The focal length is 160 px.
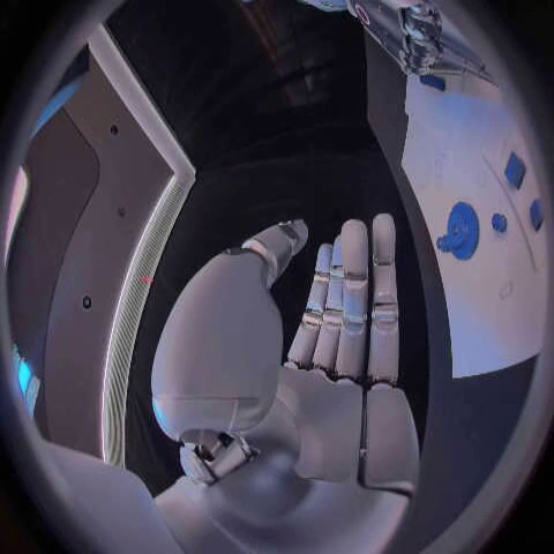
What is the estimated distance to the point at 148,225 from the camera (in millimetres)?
1202

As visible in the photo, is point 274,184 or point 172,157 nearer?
point 274,184

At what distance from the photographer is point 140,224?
1164 mm

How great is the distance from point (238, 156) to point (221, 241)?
2.485 feet

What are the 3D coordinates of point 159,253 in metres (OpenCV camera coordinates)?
(-1.168, -0.192, 1.275)

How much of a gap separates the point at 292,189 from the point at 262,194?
0.215m

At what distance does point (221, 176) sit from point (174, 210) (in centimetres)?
61.2

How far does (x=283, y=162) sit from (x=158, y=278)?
51.72 inches

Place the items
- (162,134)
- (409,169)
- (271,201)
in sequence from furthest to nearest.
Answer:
1. (162,134)
2. (271,201)
3. (409,169)

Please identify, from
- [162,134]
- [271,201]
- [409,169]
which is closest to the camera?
[409,169]

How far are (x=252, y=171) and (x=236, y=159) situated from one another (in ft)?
1.104

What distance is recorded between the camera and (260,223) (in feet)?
2.946

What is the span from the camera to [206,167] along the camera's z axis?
156.6cm

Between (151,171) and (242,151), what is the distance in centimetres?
105.9

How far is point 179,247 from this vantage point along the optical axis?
1.195 m

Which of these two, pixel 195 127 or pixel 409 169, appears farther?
pixel 195 127

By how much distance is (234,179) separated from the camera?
1.169m

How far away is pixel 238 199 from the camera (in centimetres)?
106.4

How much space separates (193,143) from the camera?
138.4cm

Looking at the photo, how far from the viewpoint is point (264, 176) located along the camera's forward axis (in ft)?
3.329

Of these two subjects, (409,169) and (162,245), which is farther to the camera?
(162,245)

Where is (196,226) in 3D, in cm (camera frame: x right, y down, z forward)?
(-68.5, -34.0, 118.1)

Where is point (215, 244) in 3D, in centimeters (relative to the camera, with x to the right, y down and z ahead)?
(-43.4, -18.3, 101.0)
